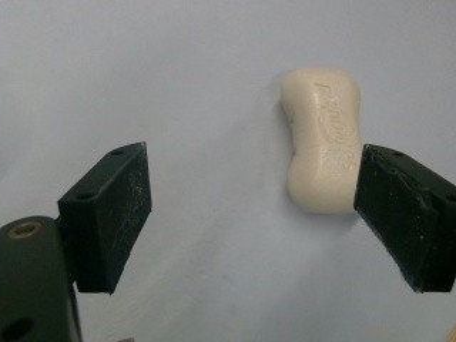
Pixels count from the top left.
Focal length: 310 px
Query: How wide is the soap bar seen at (321, 90) from the gripper's point of view? In centimetres, please.
Result: 3.7
Query: What is the length of the soap bar seen at (321, 90) at its widest or tallest, whichever is longer? In centimetres, please.
Result: 8.7
